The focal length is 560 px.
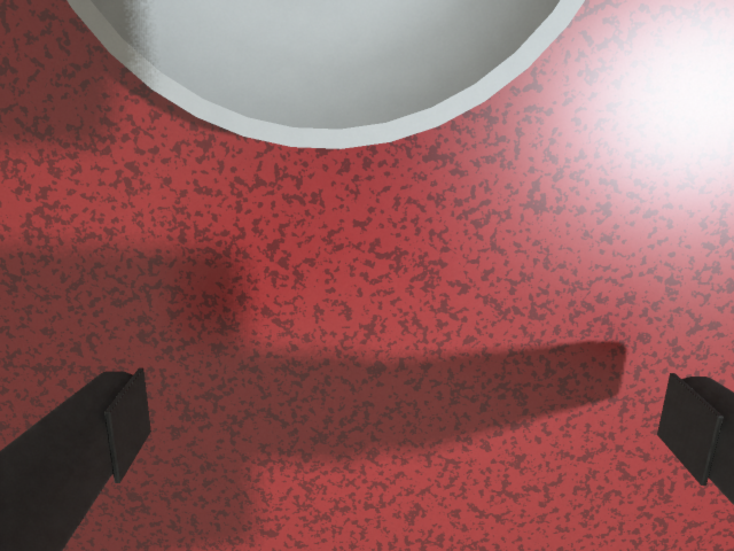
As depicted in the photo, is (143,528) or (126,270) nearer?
(126,270)

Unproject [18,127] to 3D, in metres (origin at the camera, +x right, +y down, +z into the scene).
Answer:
(-0.066, -0.028, 0.107)

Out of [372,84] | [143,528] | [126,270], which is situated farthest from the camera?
[143,528]

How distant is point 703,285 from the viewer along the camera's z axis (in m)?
0.11

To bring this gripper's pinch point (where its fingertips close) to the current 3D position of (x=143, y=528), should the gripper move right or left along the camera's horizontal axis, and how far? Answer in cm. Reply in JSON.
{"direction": "left", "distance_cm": 6.1}

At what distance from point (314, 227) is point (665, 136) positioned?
0.07 m

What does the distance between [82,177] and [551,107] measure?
90mm

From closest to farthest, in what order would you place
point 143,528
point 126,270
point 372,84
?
point 372,84 < point 126,270 < point 143,528

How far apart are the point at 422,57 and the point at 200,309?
66 millimetres

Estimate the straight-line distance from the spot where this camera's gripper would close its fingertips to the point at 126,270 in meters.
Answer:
0.06

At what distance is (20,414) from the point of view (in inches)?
5.01

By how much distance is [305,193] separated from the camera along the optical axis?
10.9cm

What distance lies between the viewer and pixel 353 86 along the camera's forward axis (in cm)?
9.3

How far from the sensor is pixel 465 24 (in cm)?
9.0

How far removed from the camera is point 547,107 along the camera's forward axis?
0.10 metres

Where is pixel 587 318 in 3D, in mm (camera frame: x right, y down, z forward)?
(45, 9, 115)

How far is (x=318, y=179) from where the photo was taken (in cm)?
10.8

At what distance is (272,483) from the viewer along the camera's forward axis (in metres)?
0.13

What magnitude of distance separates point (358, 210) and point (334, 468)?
0.06 metres

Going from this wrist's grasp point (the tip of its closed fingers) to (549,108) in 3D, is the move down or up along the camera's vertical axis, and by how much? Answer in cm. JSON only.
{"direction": "up", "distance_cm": 5.3}

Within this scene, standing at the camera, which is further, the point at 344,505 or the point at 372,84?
the point at 344,505

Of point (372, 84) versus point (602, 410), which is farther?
point (602, 410)

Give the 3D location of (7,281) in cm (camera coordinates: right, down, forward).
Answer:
(-7.5, 0.1, 11.7)

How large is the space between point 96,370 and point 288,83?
0.08 meters

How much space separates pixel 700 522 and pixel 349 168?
0.373 feet

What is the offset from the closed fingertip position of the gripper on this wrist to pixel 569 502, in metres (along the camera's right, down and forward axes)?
(0.039, 0.029, 0.027)

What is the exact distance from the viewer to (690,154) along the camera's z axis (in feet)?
0.34
